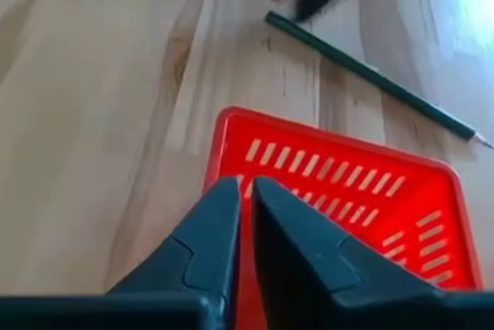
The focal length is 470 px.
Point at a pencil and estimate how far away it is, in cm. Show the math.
Location: (279, 21)
Opposite edges: (268, 14), (492, 147)
Size in pixels = sqrt((492 - 268)**2 + (147 - 14)**2) = 261 px
Actual size ~ 17.4 cm
Distance = focal length * actual size / size in pixels = 470 * 17.4 / 261 = 31.3 cm
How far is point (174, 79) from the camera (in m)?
0.28
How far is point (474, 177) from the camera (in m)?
0.29
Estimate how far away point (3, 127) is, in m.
0.24
